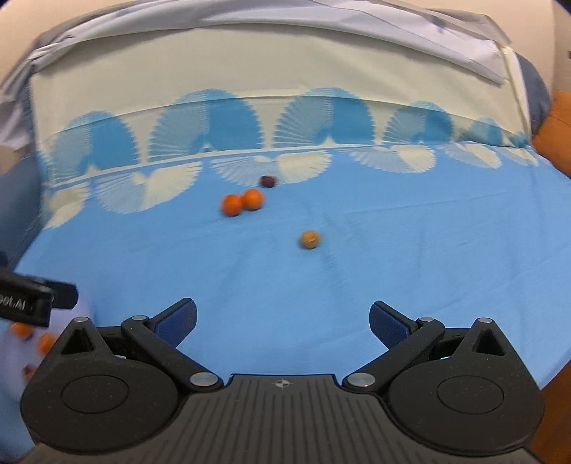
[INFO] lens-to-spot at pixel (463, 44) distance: 53 cm
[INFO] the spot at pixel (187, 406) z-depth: 5 cm
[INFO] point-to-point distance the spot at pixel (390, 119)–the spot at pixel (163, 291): 68 cm
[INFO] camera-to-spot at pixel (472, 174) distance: 55 cm
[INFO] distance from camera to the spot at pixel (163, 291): 33 cm
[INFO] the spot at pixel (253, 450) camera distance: 4 cm
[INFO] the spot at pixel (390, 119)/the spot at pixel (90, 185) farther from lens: The spot at pixel (390, 119)
